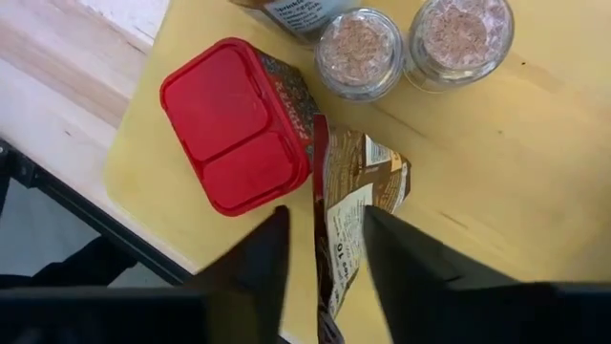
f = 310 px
[request] What's the camera depth reading for the brown packet at (355, 215)?
A) 31.7 cm B) 19.2 cm C) 7.0 cm D) 11.6 cm
[reply] D) 11.6 cm
[request] If you measured from the camera, how much farther would point (201, 102) be than point (452, 254)?
A) 5.3 cm B) 3.6 cm
[reply] A) 5.3 cm
[request] How far is point (571, 112) from where the picture was taken?
A) 7.7 cm B) 16.3 cm
[reply] B) 16.3 cm
[request] Please tell me the depth of point (555, 69) as seen from the camera.
A) 16.1 cm B) 50.4 cm C) 88.9 cm D) 28.5 cm
[reply] A) 16.1 cm
[request] Please report the distance between the lens and point (584, 33).
A) 36.3 cm B) 23.8 cm C) 15.6 cm
[reply] C) 15.6 cm
[request] what is distance between point (288, 19) and the brown packet at (355, 215)
A) 8.2 cm B) 15.0 cm
[reply] A) 8.2 cm
[request] please estimate depth for point (288, 19)
A) 6.6 cm B) 12.4 cm C) 3.5 cm
[reply] B) 12.4 cm
[request] I need to know if point (179, 136) is closer than 5.8 cm to the camera.
A) Yes B) No
[reply] B) No
